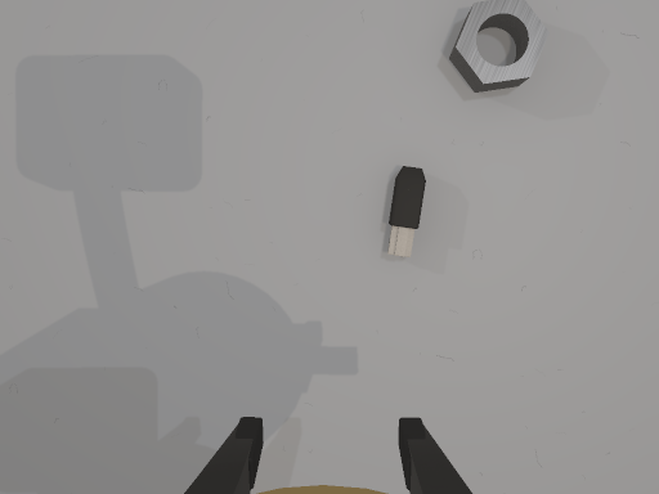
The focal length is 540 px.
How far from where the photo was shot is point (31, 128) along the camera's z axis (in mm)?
295

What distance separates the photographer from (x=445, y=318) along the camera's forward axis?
0.29 metres

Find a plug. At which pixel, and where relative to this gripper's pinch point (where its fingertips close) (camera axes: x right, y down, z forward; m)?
(406,210), offset (0.038, -0.073, 0.112)

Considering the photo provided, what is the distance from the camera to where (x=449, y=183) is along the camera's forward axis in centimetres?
28.4

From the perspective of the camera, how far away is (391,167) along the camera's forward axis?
285 mm

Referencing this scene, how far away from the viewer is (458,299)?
0.29 meters

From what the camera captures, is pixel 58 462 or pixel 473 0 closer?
pixel 473 0

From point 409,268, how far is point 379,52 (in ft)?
0.38

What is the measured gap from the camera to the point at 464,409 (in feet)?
0.96

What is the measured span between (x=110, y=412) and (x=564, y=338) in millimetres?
252

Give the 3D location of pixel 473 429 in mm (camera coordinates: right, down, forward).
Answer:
(78, 99, 293)

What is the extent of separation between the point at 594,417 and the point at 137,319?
0.25 meters

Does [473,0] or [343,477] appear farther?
[343,477]

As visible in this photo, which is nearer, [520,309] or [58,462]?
[520,309]

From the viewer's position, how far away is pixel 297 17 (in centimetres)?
28.3

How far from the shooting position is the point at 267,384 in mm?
298

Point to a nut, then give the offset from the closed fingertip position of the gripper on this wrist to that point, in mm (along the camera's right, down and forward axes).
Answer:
(514, 25), offset (90, -163, 105)

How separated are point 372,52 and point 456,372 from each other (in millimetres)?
176

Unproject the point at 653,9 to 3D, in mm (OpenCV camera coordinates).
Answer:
(163, -120, 272)
